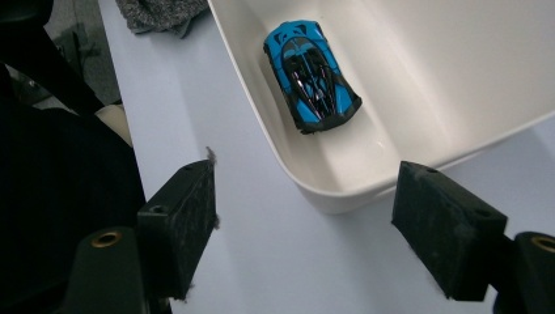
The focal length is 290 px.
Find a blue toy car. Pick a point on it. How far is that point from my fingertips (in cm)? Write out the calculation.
Where the fingertips would meet: pixel (299, 173), depth ≈ 11.2 cm
Blue toy car: pixel (312, 73), depth ≈ 29.0 cm
Forward = object depth - fingertip depth = 29.0 - 11.2 = 17.8 cm
Right of the fingertips ≈ 2.7 cm
Down from the fingertips ≈ -9.1 cm
Distance = sqrt(forward^2 + right^2 + down^2) = sqrt(17.8^2 + 2.7^2 + (-9.1)^2) = 20.2 cm
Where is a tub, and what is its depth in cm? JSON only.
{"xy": [347, 156], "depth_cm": 29.9}
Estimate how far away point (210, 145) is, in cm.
32.8
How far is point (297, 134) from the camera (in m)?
0.314
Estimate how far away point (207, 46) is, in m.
0.371
